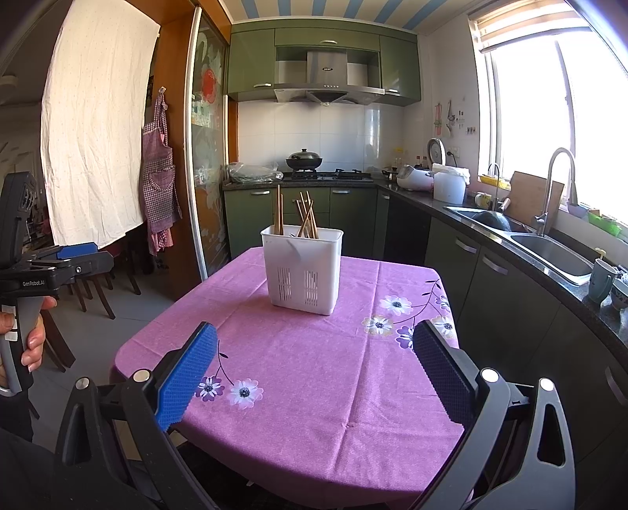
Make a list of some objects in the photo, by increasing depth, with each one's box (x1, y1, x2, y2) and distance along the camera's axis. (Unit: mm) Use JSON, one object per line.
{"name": "white plastic bucket", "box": [261, 225, 343, 315], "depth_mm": 438}
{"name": "white plastic bucket", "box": [433, 172, 466, 204], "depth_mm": 1202}
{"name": "pink checkered apron", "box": [140, 92, 181, 255], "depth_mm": 1245}
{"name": "stainless steel range hood", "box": [274, 50, 384, 105], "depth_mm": 1714}
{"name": "black wok with lid", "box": [286, 149, 322, 171], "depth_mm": 1927}
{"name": "black gas stove", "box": [283, 169, 373, 182], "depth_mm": 2079}

